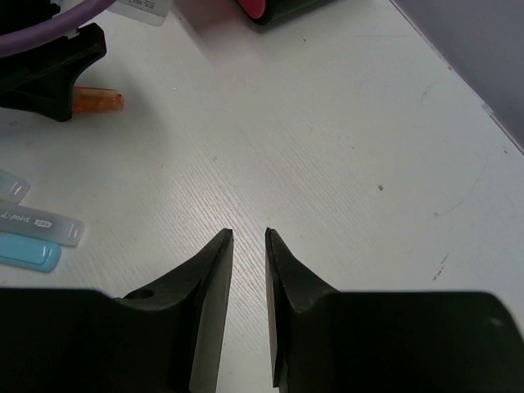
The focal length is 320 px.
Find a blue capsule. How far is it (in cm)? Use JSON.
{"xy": [29, 252], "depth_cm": 25.3}
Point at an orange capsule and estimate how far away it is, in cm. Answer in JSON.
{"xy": [98, 101], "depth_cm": 30.9}
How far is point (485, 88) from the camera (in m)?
0.448
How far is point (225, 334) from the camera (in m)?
0.282
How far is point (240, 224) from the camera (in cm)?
31.4
